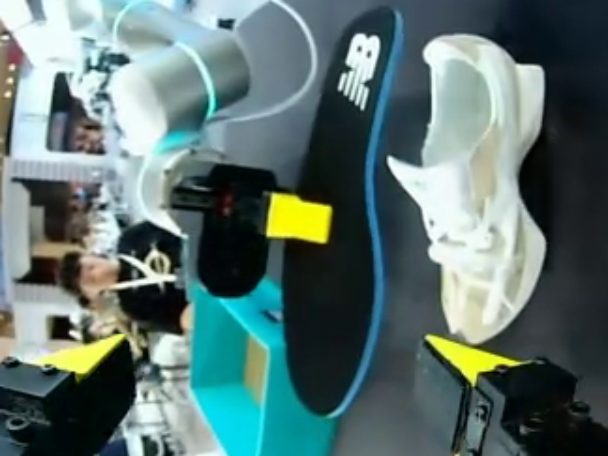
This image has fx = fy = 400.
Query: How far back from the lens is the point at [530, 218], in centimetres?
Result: 34cm
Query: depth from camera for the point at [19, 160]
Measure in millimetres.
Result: 4916mm
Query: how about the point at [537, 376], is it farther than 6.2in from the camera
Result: no
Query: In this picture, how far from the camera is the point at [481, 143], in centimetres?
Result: 28cm
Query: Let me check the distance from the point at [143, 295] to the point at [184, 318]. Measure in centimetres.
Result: 22cm
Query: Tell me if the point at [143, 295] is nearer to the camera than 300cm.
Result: yes
